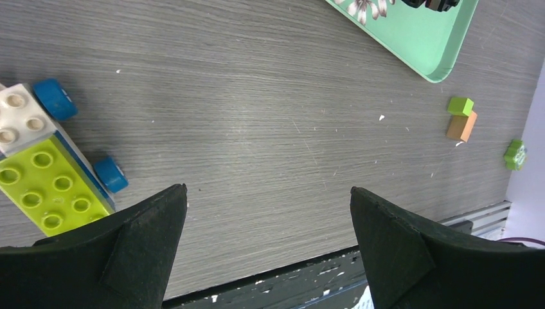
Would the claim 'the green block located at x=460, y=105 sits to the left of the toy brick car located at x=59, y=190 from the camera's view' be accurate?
no
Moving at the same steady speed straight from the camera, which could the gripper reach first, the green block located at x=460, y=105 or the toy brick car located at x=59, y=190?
the toy brick car
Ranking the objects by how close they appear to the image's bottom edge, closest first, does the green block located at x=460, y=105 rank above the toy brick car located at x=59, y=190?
no
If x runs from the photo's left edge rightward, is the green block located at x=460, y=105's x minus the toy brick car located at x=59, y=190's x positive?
yes
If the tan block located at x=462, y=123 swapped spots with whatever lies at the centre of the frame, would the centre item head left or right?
right
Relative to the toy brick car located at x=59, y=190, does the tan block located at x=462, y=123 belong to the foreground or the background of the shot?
the background
